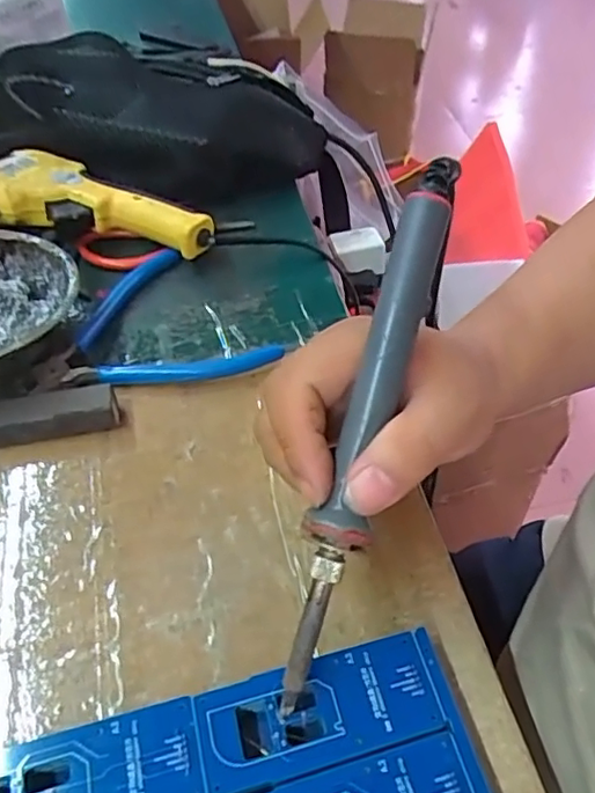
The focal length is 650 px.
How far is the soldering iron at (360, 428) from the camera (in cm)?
24.4
